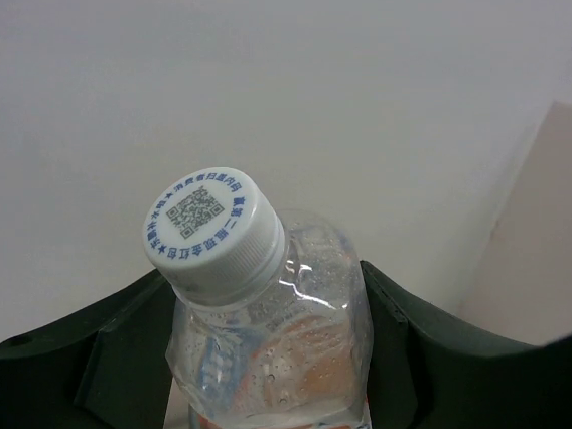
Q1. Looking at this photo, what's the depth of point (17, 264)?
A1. 412 millimeters

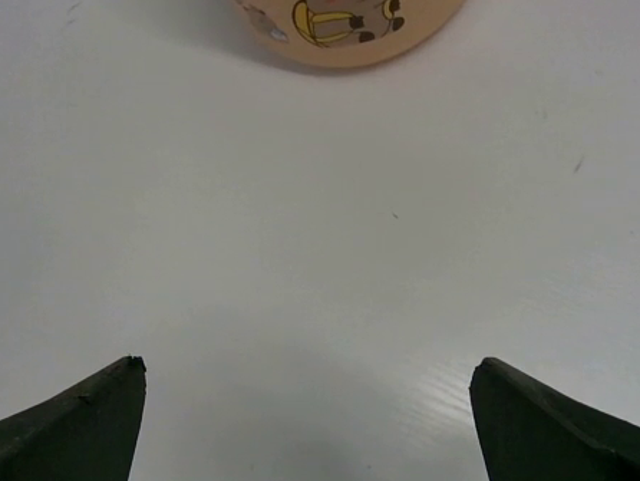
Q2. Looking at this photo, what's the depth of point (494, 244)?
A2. 382 millimeters

